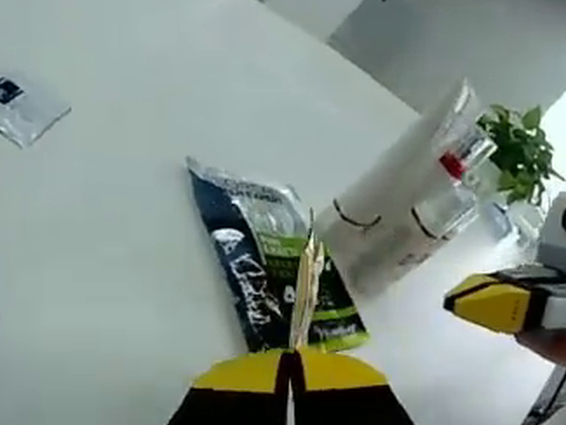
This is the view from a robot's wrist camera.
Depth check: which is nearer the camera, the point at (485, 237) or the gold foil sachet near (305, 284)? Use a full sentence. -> Between the gold foil sachet near (305, 284) and the point at (485, 237), the nearer to the camera turns out to be the gold foil sachet near (305, 284).
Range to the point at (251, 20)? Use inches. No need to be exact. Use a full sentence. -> From the lens, the point at (251, 20) is about 28 in away.
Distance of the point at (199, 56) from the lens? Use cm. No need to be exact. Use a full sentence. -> The point at (199, 56) sits 41 cm from the camera.
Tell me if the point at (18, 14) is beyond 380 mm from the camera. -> No
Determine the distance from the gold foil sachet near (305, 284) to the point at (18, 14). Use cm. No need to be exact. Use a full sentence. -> The distance of the gold foil sachet near (305, 284) from the point at (18, 14) is about 33 cm.
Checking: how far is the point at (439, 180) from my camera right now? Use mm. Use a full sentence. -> From the viewpoint of this photo, the point at (439, 180) is 286 mm away.
